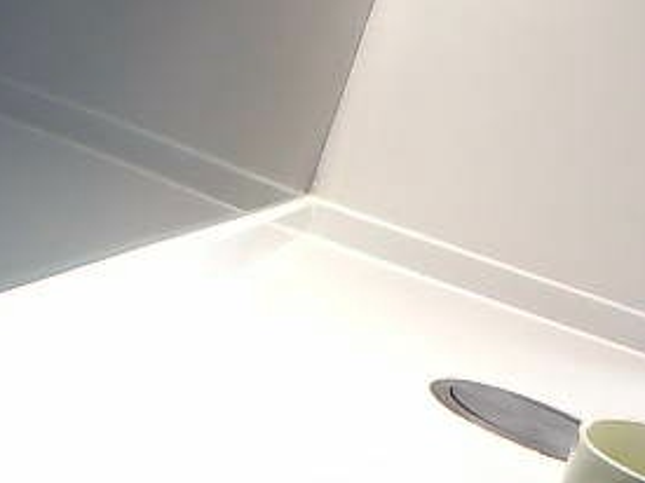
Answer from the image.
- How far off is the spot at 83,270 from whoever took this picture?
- 63.0 centimetres
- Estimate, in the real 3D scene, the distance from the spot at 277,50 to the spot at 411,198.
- 42.4 centimetres
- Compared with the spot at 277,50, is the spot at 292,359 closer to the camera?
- yes
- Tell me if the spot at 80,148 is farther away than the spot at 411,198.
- no
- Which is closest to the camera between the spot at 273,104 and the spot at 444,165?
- the spot at 273,104
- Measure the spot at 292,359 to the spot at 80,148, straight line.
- 25.7 centimetres
